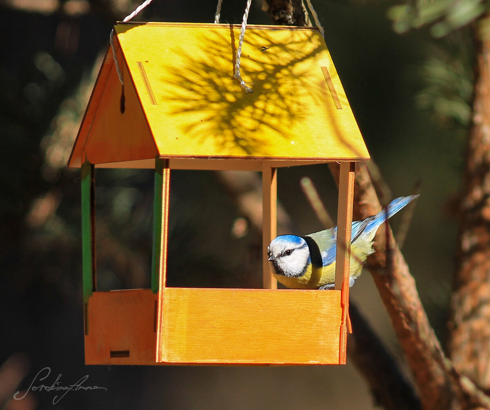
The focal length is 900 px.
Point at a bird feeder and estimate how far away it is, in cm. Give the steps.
Location: (215, 135)
Opposite edges: (212, 361), (220, 25)
Size in the image = sqrt((220 - 212)**2 + (361 - 25)**2) = 336 px
Physical size ~ 24.7 cm
Depth = focal length * physical size / size in the image = 900 * 24.7 / 336 = 66.2 cm
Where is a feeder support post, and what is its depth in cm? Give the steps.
Location: (344, 247)
Opposite edges: (341, 363), (347, 163)
Size in the image = sqrt((347 - 341)**2 + (363 - 163)**2) = 200 px
Physical size ~ 14.7 cm
Depth = focal length * physical size / size in the image = 900 * 14.7 / 200 = 66.2 cm
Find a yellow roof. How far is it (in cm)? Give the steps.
Location: (215, 101)
Opposite edges: (90, 99), (348, 101)
Size in the image = sqrt((348 - 90)**2 + (101 - 99)**2) = 258 px
Physical size ~ 19.3 cm
Depth = focal length * physical size / size in the image = 900 * 19.3 / 258 = 67.3 cm
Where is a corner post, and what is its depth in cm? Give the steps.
Location: (160, 246)
Opposite edges: (157, 361), (161, 159)
Size in the image = sqrt((161 - 157)**2 + (361 - 159)**2) = 202 px
Physical size ~ 14.3 cm
Depth = focal length * physical size / size in the image = 900 * 14.3 / 202 = 63.7 cm
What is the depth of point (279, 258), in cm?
77.6
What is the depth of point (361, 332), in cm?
90.7
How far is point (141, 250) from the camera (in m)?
0.952
